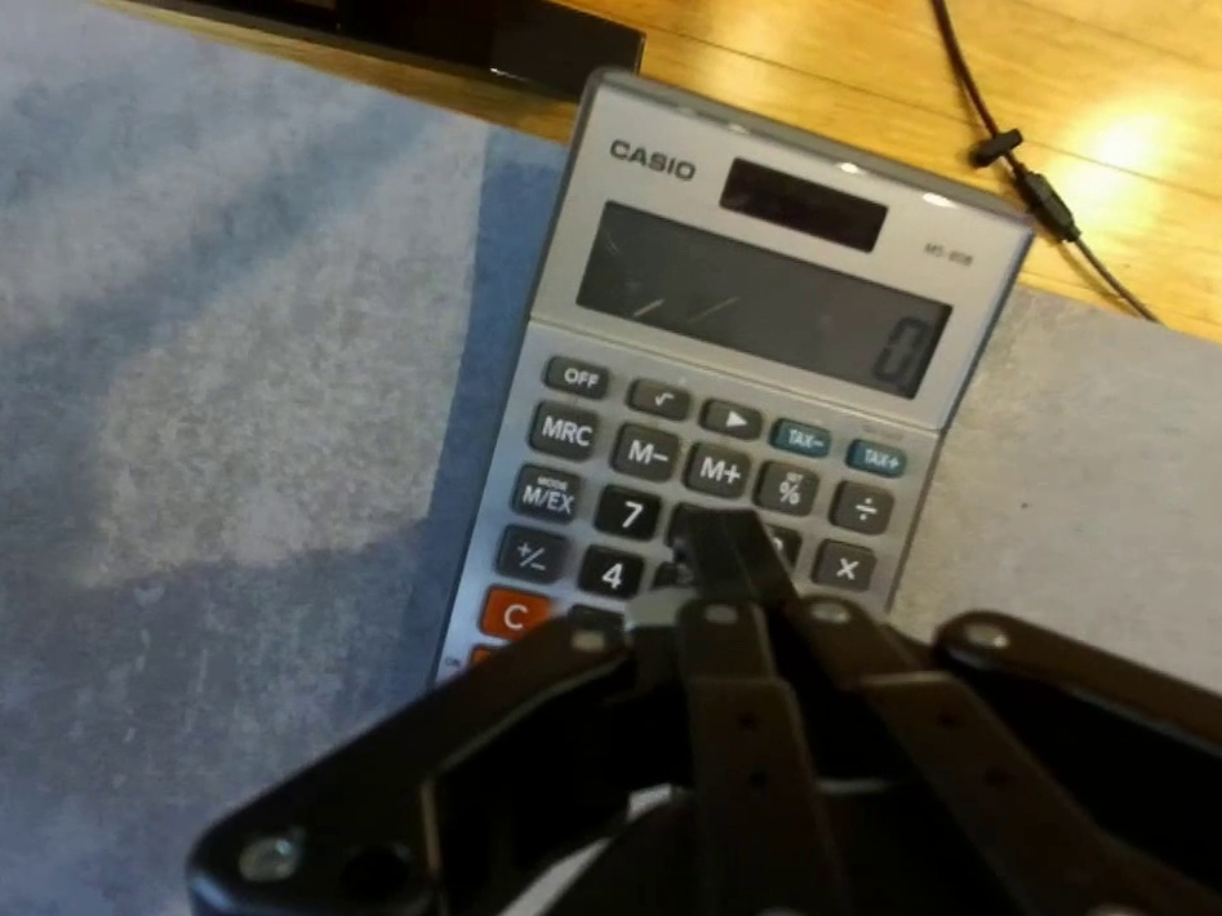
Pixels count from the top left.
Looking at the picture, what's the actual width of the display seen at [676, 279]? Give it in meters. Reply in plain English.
A grasp on the display seen at [676, 279] requires a jaw opening of about 0.022 m.
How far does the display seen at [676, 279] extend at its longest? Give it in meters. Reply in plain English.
The true length of the display seen at [676, 279], not its pixel size, is 0.082 m.
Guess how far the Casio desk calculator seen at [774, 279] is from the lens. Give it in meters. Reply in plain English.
The Casio desk calculator seen at [774, 279] appears at a camera distance of 0.207 m.
